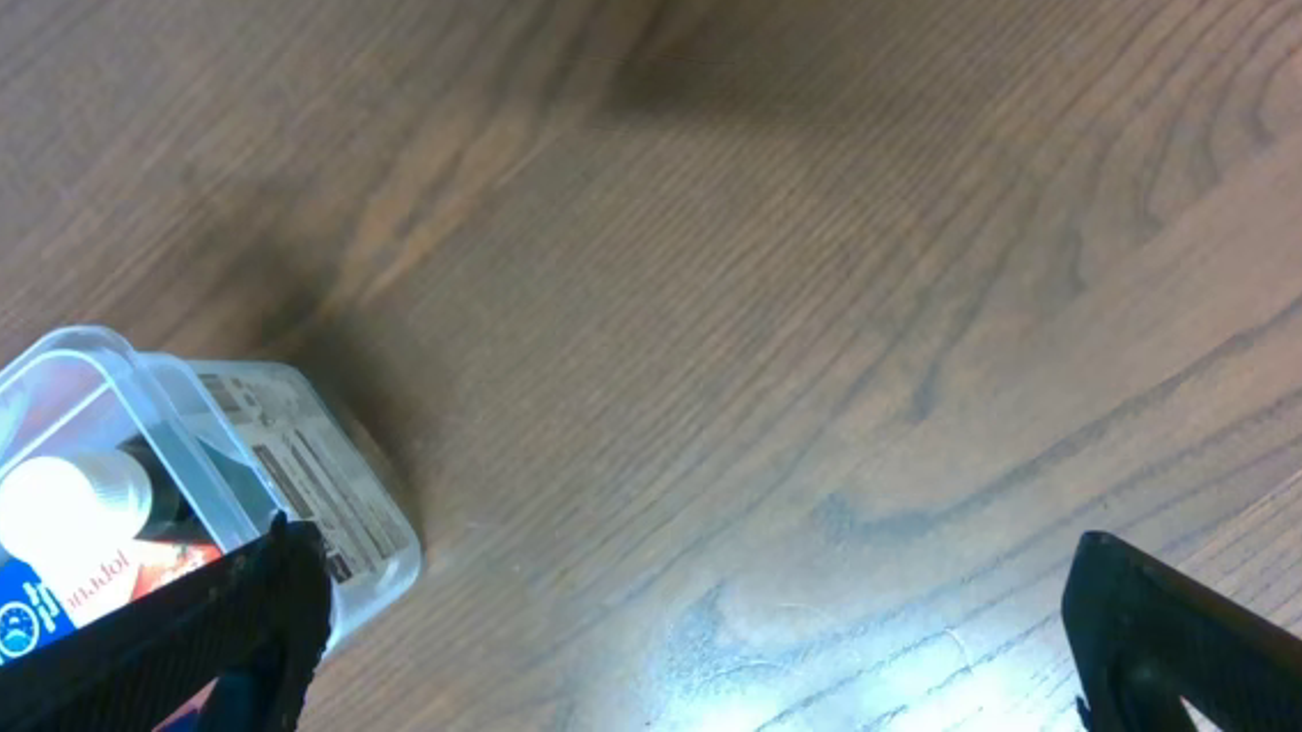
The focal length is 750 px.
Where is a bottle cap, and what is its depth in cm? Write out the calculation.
Pixel: (72, 503)
Opposite edges: (67, 459), (77, 554)
Size in the image = sqrt((77 - 67)**2 + (554 - 459)**2) = 96 px
Actual size ~ 2.6 cm
Depth = focal length * actual size / size in the image = 750 * 2.6 / 96 = 20.3 cm
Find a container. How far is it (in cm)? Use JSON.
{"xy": [246, 437], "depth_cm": 24.3}
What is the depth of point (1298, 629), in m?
0.264
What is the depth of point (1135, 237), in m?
0.274
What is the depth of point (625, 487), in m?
0.294
